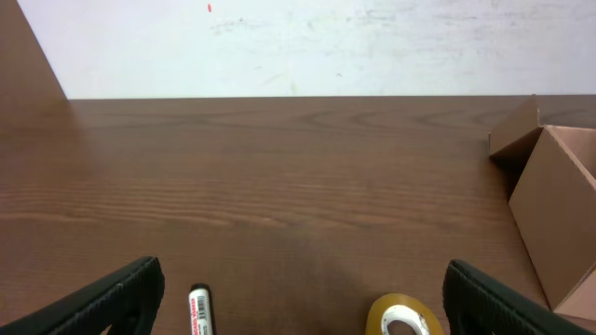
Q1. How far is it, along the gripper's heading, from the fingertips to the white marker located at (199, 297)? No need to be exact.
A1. Approx. 107 millimetres.

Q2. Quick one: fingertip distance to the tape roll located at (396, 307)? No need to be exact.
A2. Approx. 172 millimetres.

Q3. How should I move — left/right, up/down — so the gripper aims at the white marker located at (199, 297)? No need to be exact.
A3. Left 83 millimetres; down 135 millimetres.

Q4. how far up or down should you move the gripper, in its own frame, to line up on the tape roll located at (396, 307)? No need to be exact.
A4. Down 126 millimetres.

